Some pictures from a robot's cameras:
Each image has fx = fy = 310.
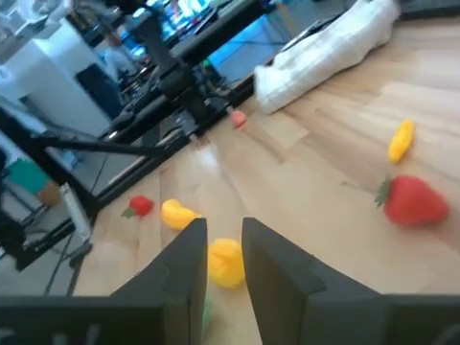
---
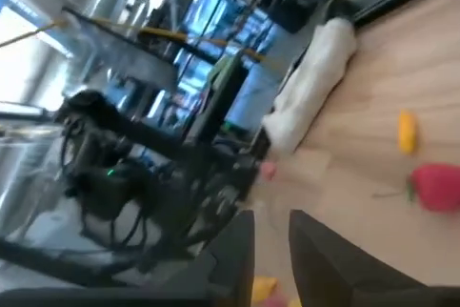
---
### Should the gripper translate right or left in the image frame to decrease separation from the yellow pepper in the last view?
right

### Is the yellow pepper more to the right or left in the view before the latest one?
right

